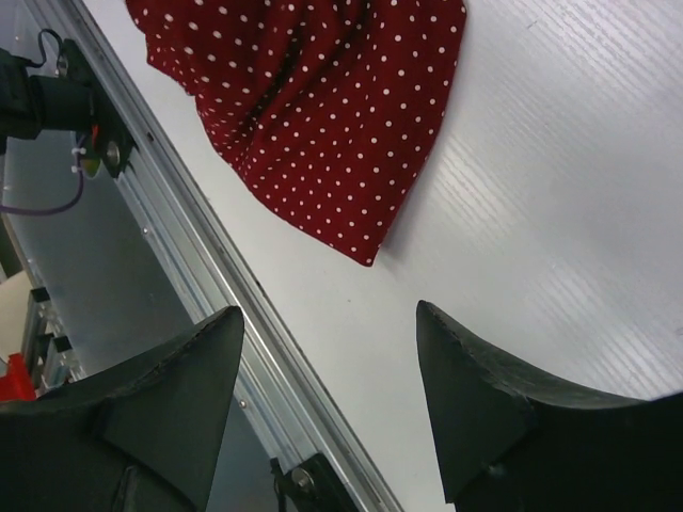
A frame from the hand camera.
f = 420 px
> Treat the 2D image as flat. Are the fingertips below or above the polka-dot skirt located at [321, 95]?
Below.
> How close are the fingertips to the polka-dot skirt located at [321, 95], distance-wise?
0.177 metres.
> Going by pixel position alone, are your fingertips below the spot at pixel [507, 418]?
No.
